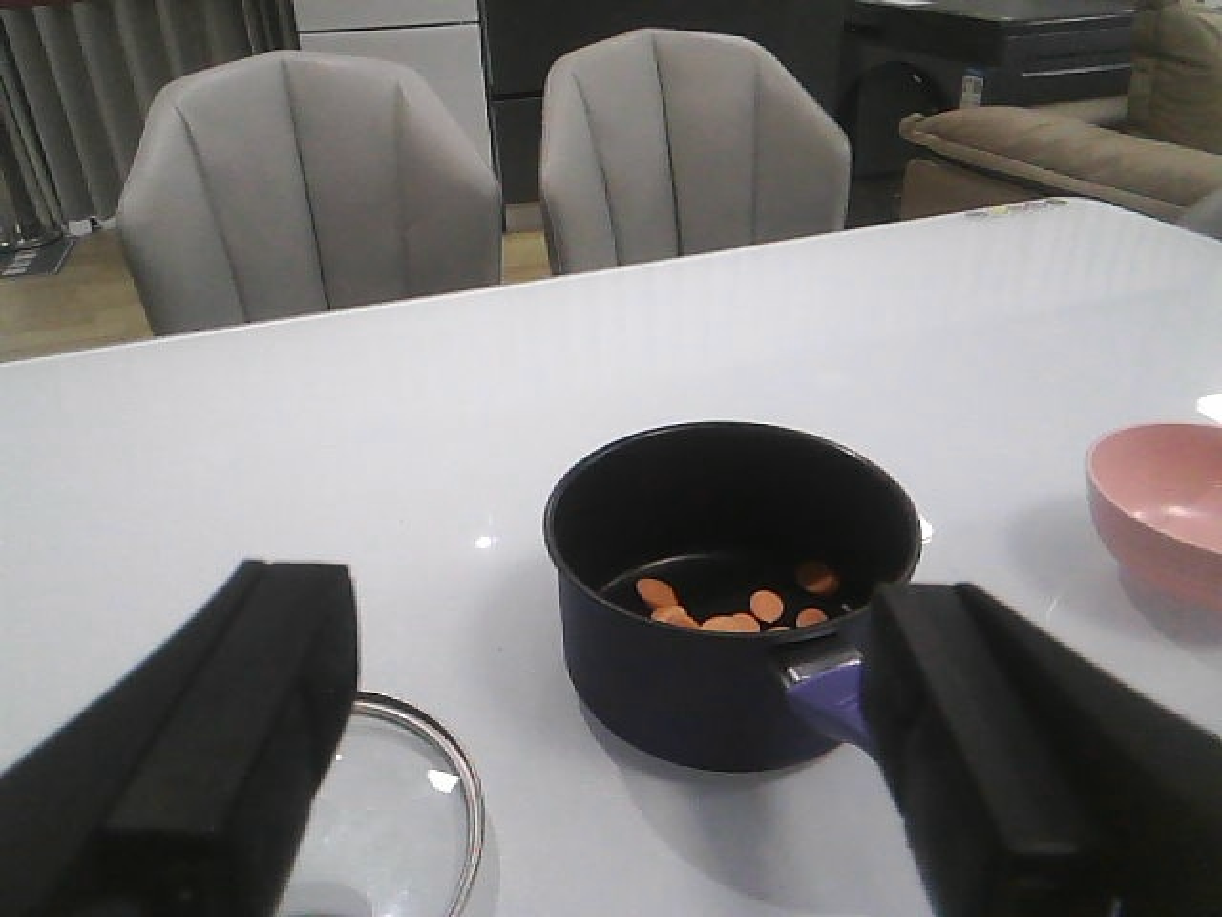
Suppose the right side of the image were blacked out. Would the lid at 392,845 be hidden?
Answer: no
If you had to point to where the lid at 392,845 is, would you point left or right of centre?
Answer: left
